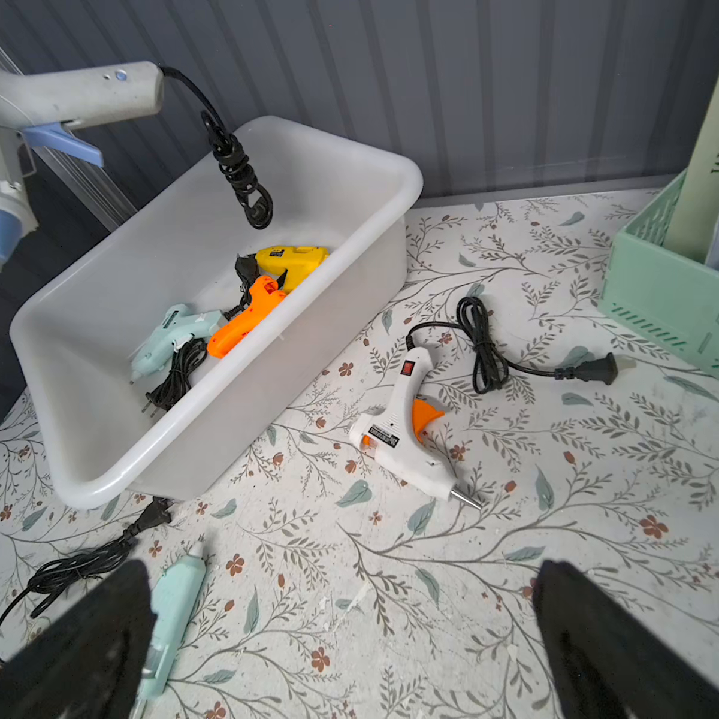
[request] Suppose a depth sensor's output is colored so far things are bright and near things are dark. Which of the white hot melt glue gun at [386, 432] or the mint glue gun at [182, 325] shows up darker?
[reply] The white hot melt glue gun
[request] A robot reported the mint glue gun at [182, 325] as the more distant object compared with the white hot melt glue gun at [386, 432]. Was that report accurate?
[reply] Yes
